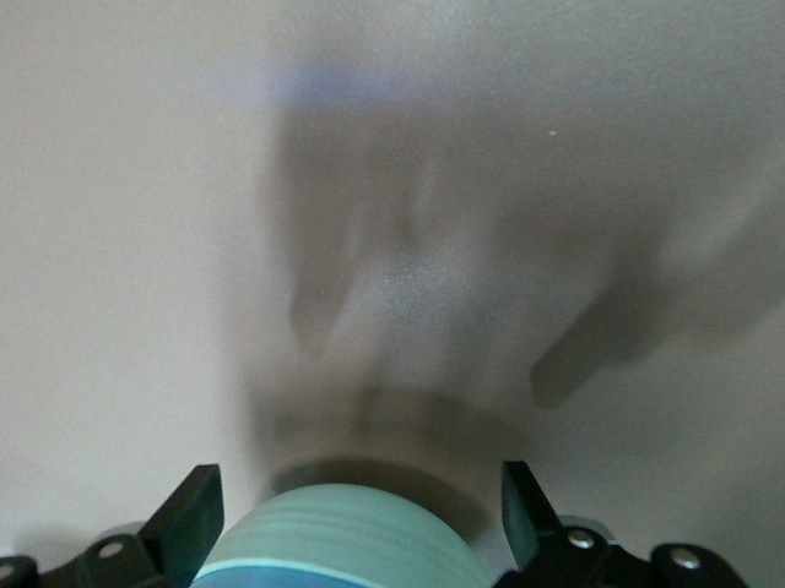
TCP lateral offset to the green bowl at x=331, y=528 - 1.1 centimeters left.
the green bowl at x=331, y=528 camera range - 16.1 centimeters.
up-down alignment to the green bowl at x=331, y=528, tool frame - 1.9 centimeters down.
